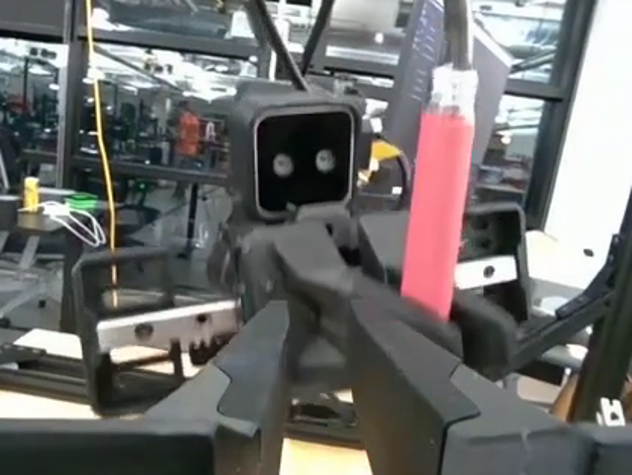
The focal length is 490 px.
**What's the depth to the pink-handled fork seen at 443,184? No need to be exact. Answer in a sentence.**
The pink-handled fork seen at 443,184 has a depth from the camera of 12cm.

**What's the depth to point 461,295? No need to be exact. Answer in a sentence.**
Point 461,295 has a depth from the camera of 13cm.

**What's the depth to point 68,114? No need to be exact. Answer in a sentence.**
Point 68,114 has a depth from the camera of 323cm.

**What's the depth to point 129,152? No need to be exact. Answer in a sentence.**
Point 129,152 has a depth from the camera of 348cm.

**What's the depth to point 53,261? No need to be exact. Answer in a sentence.**
Point 53,261 has a depth from the camera of 272cm.

